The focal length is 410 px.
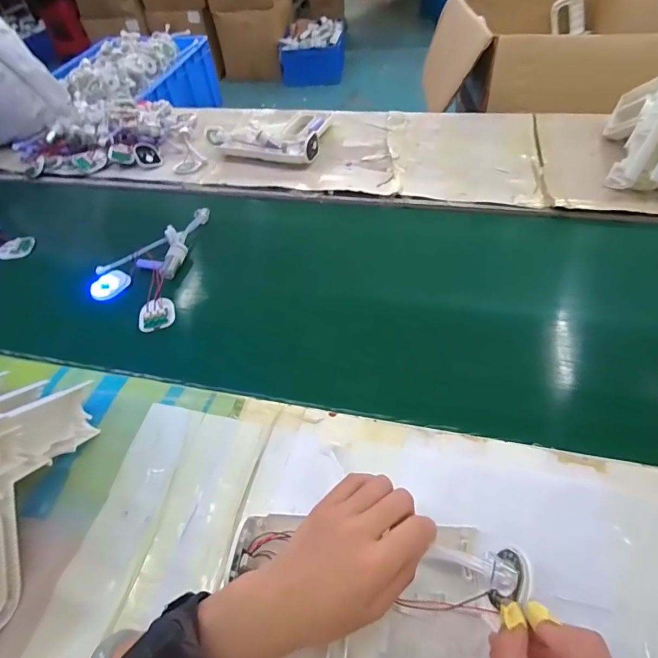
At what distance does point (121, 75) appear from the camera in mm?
1182

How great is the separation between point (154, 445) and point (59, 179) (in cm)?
69.9

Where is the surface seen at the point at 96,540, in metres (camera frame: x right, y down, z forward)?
(-0.226, 0.205, 0.406)

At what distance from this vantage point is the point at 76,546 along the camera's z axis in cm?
40.8

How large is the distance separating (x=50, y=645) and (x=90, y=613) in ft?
0.120

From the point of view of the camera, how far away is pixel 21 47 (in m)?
0.877

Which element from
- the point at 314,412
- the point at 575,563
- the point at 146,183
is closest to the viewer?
the point at 575,563

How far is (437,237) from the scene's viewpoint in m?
0.731

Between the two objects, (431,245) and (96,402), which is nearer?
(96,402)

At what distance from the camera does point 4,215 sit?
1.006m

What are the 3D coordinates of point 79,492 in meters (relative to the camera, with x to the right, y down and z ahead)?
(-0.262, 0.172, 0.438)

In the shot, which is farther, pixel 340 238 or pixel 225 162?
pixel 225 162

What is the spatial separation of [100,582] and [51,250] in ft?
3.609

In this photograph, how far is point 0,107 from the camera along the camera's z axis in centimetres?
87.9

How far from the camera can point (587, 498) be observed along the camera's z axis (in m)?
0.383

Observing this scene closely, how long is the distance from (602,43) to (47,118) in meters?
1.196

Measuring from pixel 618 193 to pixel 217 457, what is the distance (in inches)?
29.57

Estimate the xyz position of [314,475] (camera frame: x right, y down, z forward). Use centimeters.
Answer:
(-1.4, 14.9, 42.1)

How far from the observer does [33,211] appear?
3.486ft

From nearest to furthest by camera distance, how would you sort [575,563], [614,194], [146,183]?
[575,563] < [614,194] < [146,183]

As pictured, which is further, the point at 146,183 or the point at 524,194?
the point at 146,183

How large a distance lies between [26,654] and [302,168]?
2.589 feet

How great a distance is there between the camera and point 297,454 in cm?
43.7
